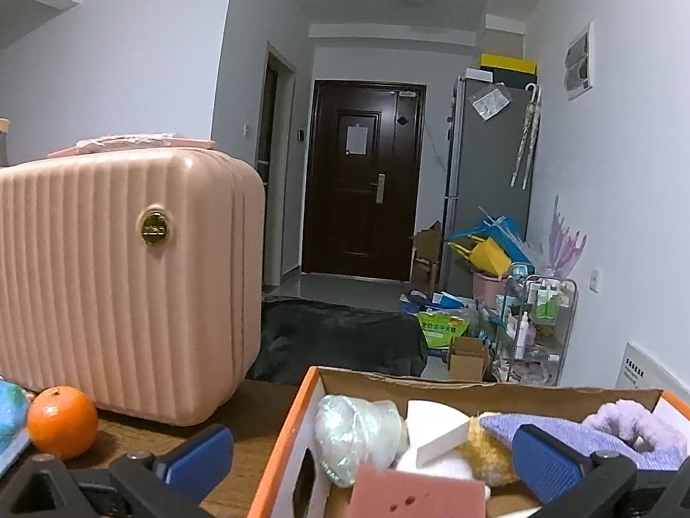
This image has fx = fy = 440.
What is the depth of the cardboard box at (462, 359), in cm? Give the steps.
Real size ~ 19.3 cm
Edge pixels: (447, 359), (488, 359)
Size in pixels = 488 - 447 = 41 px
Distance = focal length * real size / size in pixels = 440 * 19.3 / 41 = 207.1 cm
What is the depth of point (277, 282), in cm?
397.7
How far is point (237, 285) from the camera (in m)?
0.357
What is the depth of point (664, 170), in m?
1.081
